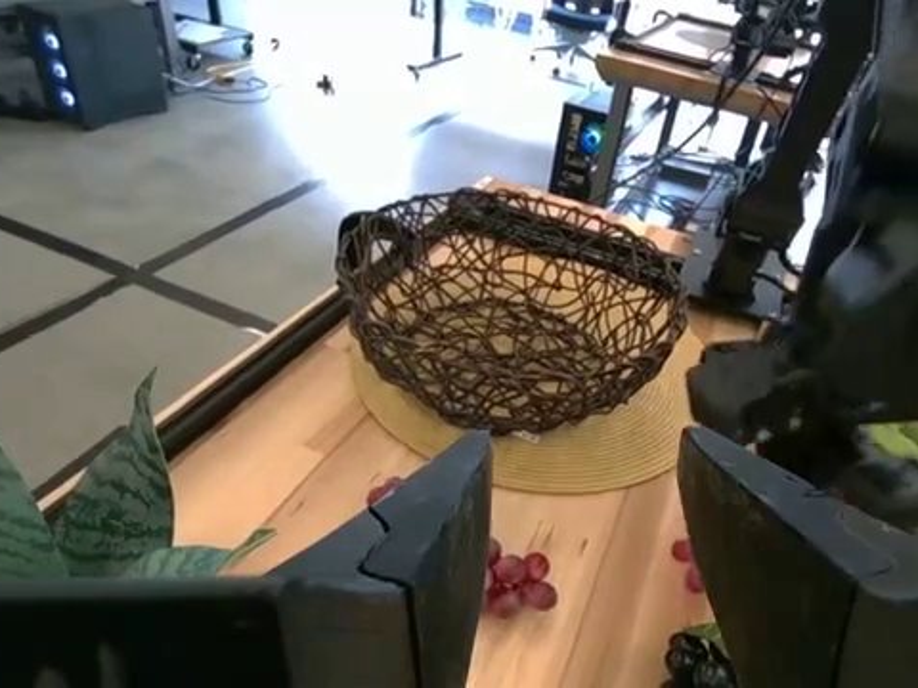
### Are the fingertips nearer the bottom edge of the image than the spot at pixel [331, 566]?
No

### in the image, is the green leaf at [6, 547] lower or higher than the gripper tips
Lower

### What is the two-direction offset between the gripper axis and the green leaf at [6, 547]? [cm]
Left: 17.7 centimeters and down: 7.1 centimeters

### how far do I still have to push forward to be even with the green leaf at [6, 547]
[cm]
6.5 centimeters

